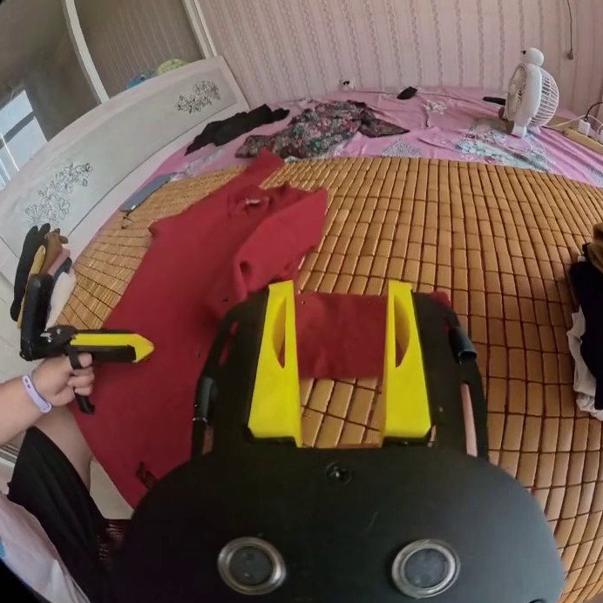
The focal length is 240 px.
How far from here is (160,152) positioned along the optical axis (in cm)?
111.6

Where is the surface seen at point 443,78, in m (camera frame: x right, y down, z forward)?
(0.782, -1.303, 0.881)

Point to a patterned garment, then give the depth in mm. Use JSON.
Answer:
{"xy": [317, 125], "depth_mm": 630}

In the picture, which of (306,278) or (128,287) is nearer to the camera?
(306,278)

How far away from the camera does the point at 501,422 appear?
6.92 inches

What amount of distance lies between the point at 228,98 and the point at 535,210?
193.7 centimetres

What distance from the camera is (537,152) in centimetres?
38.3

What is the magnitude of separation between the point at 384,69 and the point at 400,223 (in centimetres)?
143.6

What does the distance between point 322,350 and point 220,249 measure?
0.31 meters

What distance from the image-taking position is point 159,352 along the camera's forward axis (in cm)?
36.7

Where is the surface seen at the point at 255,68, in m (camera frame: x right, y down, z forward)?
(-0.405, -1.622, 1.243)

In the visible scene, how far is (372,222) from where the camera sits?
395 mm

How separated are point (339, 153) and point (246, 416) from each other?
0.70m

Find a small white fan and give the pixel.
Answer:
(532, 92)

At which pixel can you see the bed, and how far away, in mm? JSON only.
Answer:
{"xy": [479, 256], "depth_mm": 290}

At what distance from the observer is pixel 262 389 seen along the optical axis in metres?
0.07

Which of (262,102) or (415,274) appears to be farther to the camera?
(262,102)

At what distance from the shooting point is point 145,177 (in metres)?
1.09

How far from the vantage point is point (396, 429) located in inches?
2.28

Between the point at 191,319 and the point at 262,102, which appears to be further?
the point at 262,102
